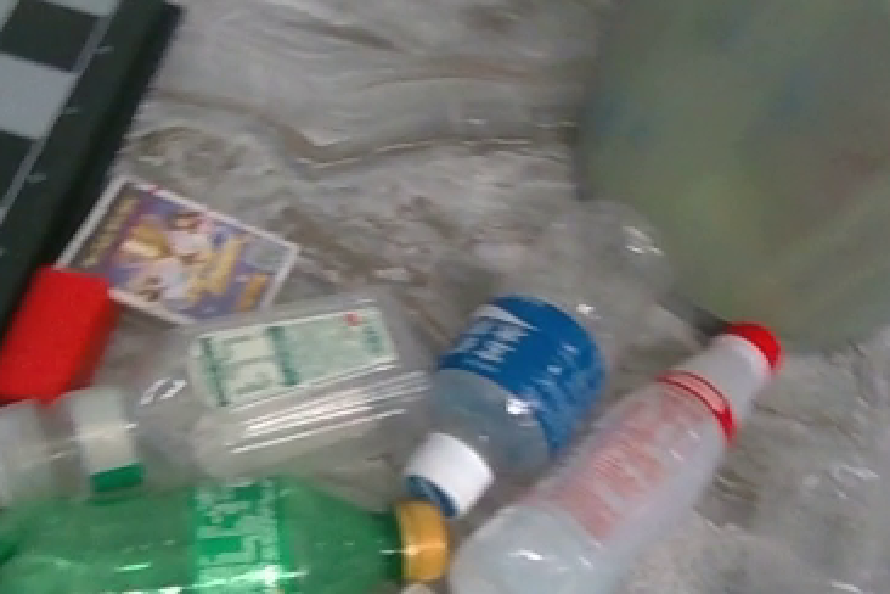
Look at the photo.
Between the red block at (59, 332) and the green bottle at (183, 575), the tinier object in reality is the red block.
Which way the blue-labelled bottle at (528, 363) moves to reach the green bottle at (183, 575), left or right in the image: left.
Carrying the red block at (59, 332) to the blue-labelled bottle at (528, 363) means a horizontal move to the right in the frame.
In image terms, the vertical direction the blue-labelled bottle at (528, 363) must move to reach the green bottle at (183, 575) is down.
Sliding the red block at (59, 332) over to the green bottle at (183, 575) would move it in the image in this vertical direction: down.
